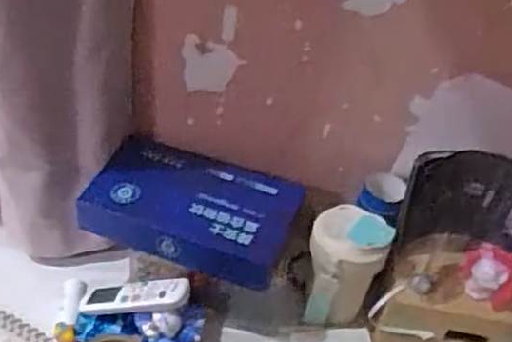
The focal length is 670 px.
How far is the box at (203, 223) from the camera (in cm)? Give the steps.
Edge pixels: (95, 177), (287, 240)
True size parallel to the image plane ≈ 24.3 cm
Size in the image = √((287 − 95)² + (240 − 177)²) = 202 px
Distance from the camera = focal length × true size / size in the image = 670 × 24.3 / 202 = 80.6 cm
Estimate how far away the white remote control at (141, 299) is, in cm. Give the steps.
Edge pixels: (79, 305), (190, 294)
True size parallel to the image plane ≈ 13.3 cm
Size in the image = √((190 − 79)² + (305 − 294)²) = 112 px
Distance from the camera = focal length × true size / size in the image = 670 × 13.3 / 112 = 79.6 cm
